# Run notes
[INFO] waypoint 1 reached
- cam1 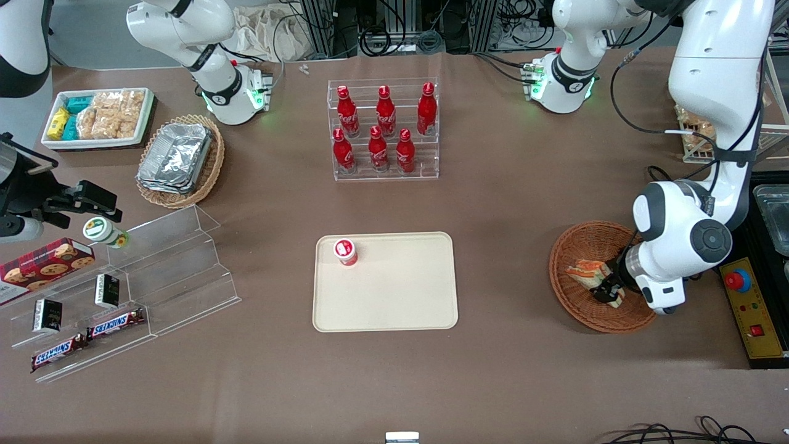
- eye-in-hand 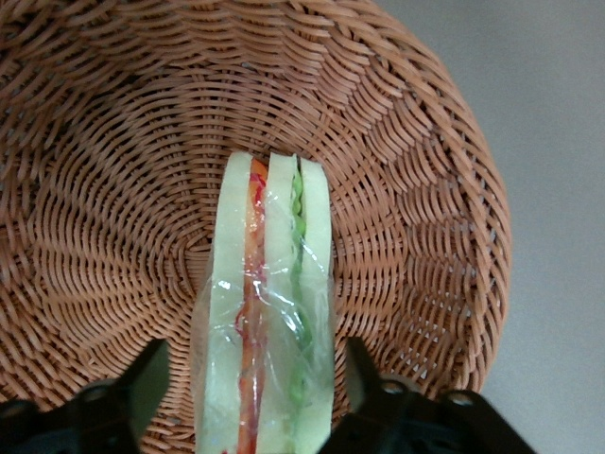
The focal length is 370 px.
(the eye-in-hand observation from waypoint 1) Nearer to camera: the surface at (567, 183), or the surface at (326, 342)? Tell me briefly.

Going with the surface at (326, 342).

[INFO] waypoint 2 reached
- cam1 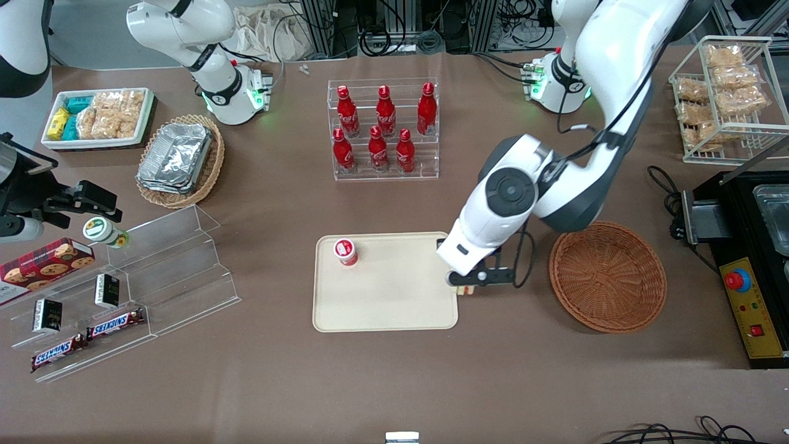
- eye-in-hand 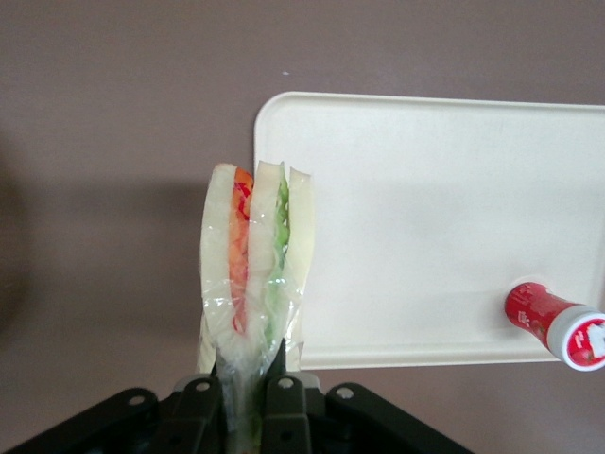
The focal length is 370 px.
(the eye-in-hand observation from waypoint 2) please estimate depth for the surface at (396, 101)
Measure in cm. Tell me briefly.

Looks like 33.9 centimetres.

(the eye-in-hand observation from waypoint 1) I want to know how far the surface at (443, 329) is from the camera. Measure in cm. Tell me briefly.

Close to 19.0 centimetres.

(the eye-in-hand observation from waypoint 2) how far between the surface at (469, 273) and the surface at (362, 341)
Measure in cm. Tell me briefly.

13.3 centimetres or so.

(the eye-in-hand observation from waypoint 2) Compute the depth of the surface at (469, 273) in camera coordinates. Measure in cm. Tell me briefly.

38.2 centimetres or so.

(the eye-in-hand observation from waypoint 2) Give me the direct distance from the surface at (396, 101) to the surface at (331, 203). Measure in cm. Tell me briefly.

That's roughly 11.2 centimetres.

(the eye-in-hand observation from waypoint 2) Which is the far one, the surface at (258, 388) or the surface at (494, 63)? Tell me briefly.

That would be the surface at (494, 63).

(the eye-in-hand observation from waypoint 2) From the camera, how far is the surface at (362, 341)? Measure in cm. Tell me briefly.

That's 38.7 centimetres.

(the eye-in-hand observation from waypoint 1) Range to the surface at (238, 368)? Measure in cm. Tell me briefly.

The camera is 12.7 centimetres from the surface at (238, 368).

